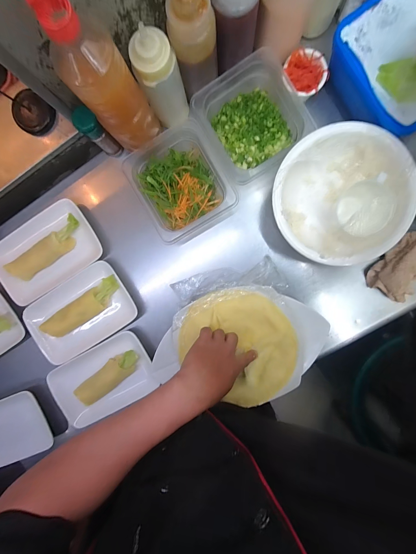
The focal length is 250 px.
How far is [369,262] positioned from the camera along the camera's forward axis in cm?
47.3

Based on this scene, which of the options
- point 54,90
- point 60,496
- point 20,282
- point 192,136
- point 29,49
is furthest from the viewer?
point 20,282

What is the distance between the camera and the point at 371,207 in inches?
15.54

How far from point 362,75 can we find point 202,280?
0.417 metres

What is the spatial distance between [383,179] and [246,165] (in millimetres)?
221

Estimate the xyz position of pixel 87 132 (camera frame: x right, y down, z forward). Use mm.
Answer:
(-194, -234, 402)

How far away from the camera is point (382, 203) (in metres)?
0.392

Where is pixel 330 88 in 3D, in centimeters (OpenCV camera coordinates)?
(22.1, -34.0, 44.8)

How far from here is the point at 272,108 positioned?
445 mm

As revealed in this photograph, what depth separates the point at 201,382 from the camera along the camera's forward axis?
32.4cm

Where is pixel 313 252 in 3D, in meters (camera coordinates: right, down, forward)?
(0.175, -0.041, 0.413)

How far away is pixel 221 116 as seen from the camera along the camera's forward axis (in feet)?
1.503

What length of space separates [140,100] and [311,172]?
307mm

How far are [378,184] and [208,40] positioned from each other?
1.077ft

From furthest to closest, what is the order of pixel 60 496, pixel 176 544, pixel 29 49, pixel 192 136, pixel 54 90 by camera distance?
pixel 192 136, pixel 54 90, pixel 29 49, pixel 60 496, pixel 176 544

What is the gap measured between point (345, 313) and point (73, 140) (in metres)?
0.616

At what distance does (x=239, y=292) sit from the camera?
18.09 inches

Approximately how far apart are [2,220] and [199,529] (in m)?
0.629

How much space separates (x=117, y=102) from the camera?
32.8 centimetres

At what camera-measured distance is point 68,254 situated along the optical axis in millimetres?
507

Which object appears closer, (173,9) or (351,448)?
(351,448)

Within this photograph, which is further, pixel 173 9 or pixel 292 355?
pixel 292 355

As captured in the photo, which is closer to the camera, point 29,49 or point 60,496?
point 60,496
